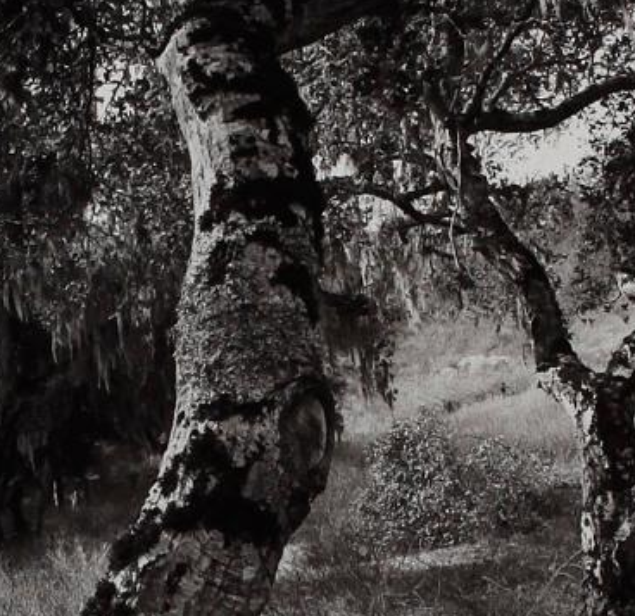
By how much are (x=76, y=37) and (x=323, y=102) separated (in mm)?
3275

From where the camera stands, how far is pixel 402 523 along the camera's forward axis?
10837mm

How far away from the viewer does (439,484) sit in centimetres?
1103

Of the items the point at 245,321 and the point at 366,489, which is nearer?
the point at 245,321

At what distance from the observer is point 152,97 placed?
680cm

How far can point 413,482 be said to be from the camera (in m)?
11.4

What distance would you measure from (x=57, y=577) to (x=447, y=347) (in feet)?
95.1

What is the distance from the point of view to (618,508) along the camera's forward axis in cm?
592

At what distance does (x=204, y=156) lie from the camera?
2611 mm

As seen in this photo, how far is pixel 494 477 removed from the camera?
11.3 m

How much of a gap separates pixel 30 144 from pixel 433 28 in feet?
10.1

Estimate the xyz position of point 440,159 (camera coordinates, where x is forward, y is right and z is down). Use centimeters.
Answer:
(782, 92, -111)

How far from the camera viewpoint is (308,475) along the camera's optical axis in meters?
2.21

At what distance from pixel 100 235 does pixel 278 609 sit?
6673 millimetres

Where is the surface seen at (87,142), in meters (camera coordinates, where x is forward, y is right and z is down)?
(6.02, -1.44, -1.02)

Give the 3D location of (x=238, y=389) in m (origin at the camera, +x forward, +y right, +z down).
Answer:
(2.19, -0.18, 0.19)

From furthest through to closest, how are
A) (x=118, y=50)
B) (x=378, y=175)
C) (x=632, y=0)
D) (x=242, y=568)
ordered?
(x=378, y=175), (x=632, y=0), (x=118, y=50), (x=242, y=568)

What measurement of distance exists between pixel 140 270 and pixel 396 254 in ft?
12.3

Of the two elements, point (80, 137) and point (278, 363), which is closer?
point (278, 363)

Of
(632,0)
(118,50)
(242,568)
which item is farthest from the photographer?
(632,0)

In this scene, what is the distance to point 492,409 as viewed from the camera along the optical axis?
72.2 feet

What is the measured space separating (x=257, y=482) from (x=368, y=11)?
2.11 metres

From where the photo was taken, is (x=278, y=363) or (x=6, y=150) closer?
(x=278, y=363)
